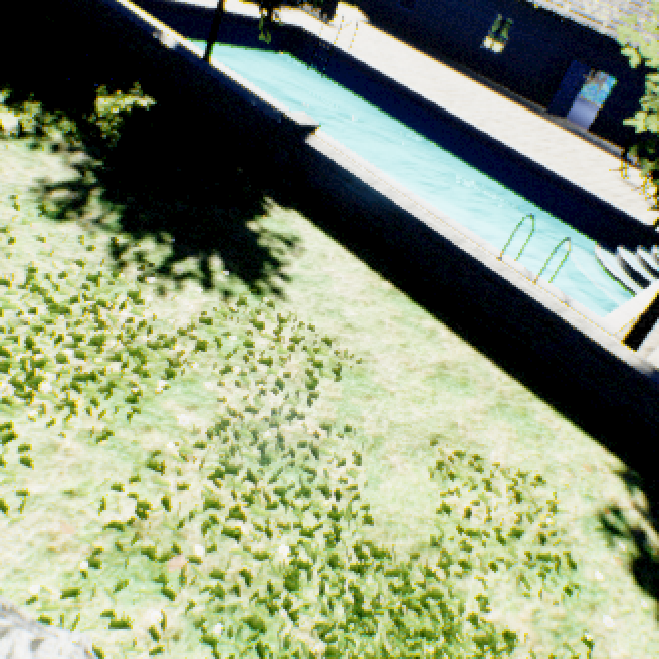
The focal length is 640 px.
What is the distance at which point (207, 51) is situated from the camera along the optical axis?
1181cm

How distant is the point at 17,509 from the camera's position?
4122 mm

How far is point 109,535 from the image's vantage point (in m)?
4.21

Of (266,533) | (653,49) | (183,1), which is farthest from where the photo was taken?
(183,1)

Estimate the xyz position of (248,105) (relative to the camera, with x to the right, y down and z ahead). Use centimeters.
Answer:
(-129, -358, 994)

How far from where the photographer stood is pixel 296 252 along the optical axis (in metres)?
8.16

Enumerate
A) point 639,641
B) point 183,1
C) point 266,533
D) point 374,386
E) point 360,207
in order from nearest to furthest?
1. point 266,533
2. point 639,641
3. point 374,386
4. point 360,207
5. point 183,1

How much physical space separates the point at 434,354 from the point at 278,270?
2.09m

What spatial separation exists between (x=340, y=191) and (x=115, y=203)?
10.6 ft

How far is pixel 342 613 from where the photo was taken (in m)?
4.38

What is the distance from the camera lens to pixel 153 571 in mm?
4131

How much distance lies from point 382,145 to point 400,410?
51.3 feet

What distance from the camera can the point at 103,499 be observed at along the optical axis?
4.35 meters

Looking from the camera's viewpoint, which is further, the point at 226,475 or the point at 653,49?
the point at 653,49

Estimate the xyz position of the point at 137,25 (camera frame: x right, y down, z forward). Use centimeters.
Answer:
(-345, -551, 1120)

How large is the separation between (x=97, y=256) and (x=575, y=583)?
5300mm

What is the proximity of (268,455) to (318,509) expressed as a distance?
0.57m

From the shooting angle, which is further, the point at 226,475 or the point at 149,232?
the point at 149,232

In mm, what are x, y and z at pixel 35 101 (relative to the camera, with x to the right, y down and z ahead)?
(-4145, -3242, 8866)

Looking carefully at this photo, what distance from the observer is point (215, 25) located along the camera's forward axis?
11.6 meters

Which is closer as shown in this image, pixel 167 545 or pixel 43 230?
pixel 167 545

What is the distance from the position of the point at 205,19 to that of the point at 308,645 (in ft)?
61.4

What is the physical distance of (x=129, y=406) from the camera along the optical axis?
16.8ft
